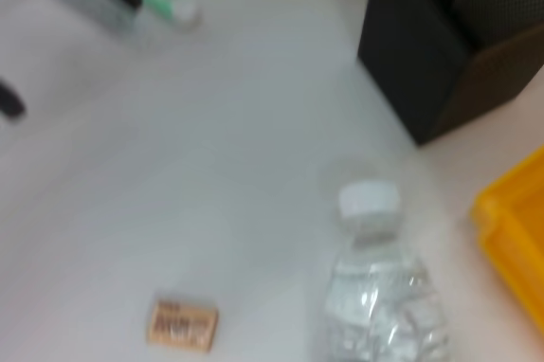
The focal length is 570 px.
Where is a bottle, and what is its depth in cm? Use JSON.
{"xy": [379, 318], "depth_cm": 26.5}
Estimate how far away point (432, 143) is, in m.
0.335
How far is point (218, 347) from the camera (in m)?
0.297
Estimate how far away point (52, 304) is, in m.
0.302
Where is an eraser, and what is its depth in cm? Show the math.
Pixel: (182, 324)
Endpoints: (148, 319), (215, 330)
Apparent size = sqrt((215 - 148)^2 + (330 - 319)^2) = 68 px
True size ≈ 3.4 cm
Depth = focal length * true size / apparent size = 570 * 3.4 / 68 = 28.5 cm
